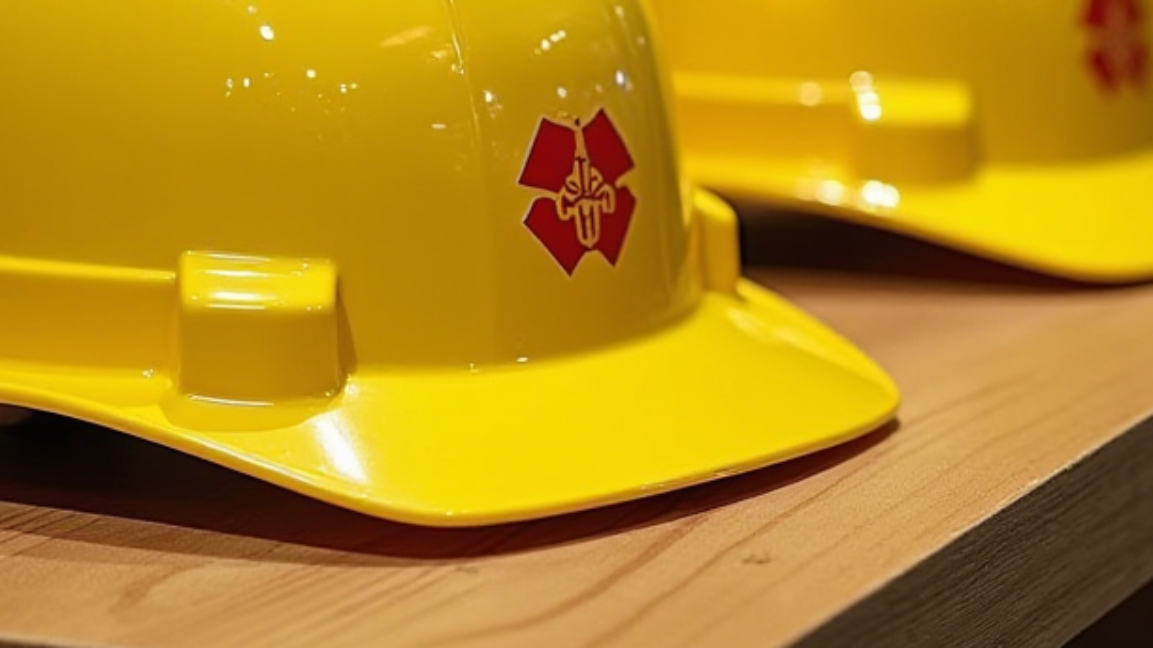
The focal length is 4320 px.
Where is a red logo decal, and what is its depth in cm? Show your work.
Pixel: (581, 189)
Endpoints: (573, 123), (577, 266)
Size in pixels = sqrt((577 - 573)**2 + (266 - 123)**2) = 143 px
Actual size ~ 3.6 cm
Depth = focal length * actual size / size in pixels = 4320 * 3.6 / 143 = 108.8 cm
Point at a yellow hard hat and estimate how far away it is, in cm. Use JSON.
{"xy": [304, 157], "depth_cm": 106.5}
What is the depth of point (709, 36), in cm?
136.5
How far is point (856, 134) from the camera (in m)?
1.332
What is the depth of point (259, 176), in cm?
106.5
